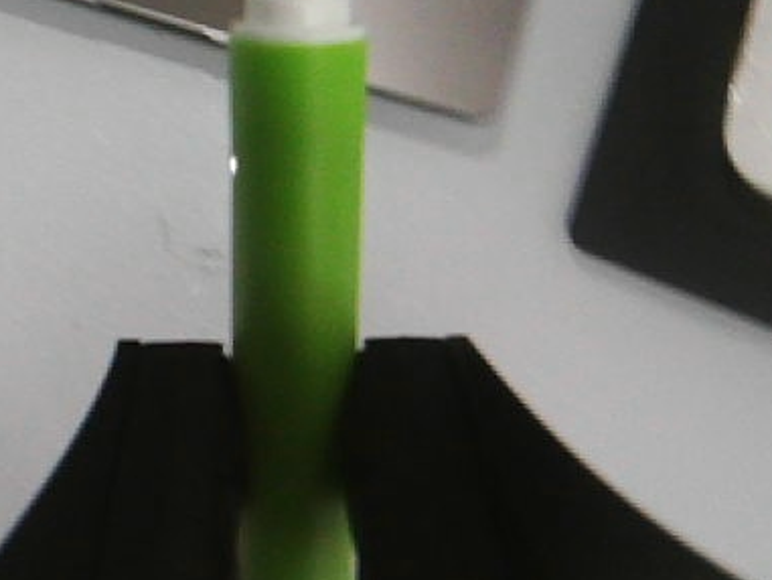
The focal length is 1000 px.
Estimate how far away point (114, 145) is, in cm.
41.5
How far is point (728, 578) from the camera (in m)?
0.073
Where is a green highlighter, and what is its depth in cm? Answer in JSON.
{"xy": [298, 53], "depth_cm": 9.5}
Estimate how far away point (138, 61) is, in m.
0.435
